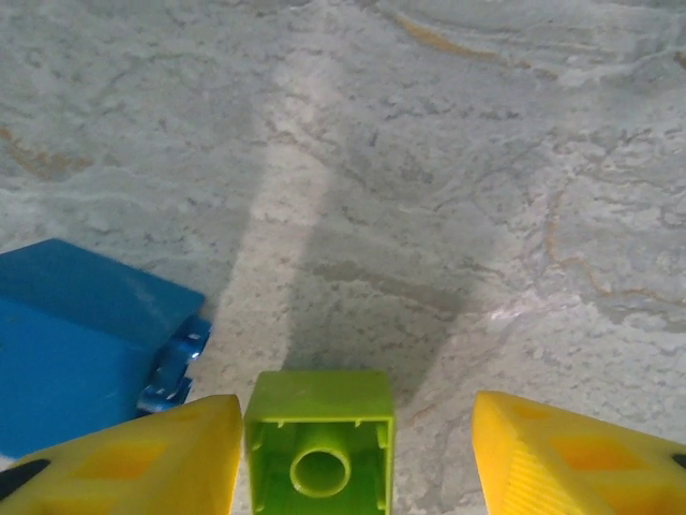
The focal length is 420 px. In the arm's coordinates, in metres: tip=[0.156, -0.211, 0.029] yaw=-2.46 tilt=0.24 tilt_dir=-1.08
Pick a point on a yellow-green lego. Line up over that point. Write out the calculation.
Yellow-green lego: pixel (319, 430)
Spot straight below the gripper: (354, 416)
Gap right in the image ≈ -0.008 m
Gap up in the image ≈ -0.003 m
Image right, in the arm's axes = (cos(yaw), sin(yaw)) = (cos(-2.46), sin(-2.46)) = (-0.777, -0.630)
Image up, in the arm's axes = (-sin(yaw), cos(yaw)) = (0.630, -0.777)
Move = gap right × image right + gap up × image up = -0.008 × (-0.777, -0.630) + (-0.003) × (0.630, -0.777) = (0.004, 0.007) m
New position = tip + move = (0.156, -0.211) + (0.004, 0.007) = (0.160, -0.204) m
Length of the move = √(0.004² + 0.007²) = 0.008 m
Lined up before moving (within 0.02 m)? 0.008 < 0.02, so yes
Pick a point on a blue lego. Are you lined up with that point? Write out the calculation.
Blue lego: pixel (75, 343)
Spot straight below the gripper: (354, 416)
Gap right in the image ≈ -0.049 m
Gap up in the image ≈ 0.023 m
Image right, in the arm's axes = (cos(yaw), sin(yaw)) = (cos(-2.46), sin(-2.46)) = (-0.777, -0.630)
Image up, in the arm's axes = (-sin(yaw), cos(yaw)) = (0.630, -0.777)
Move = gap right × image right + gap up × image up = -0.049 × (-0.777, -0.630) + 0.023 × (0.630, -0.777) = (0.053, 0.013) m
New position = tip + move = (0.156, -0.211) + (0.053, 0.013) = (0.209, -0.198) m
Length of the move = √(0.053² + 0.013²) = 0.055 m
Lined up (within 0.02 m)? 0.055 ≥ 0.02, so no
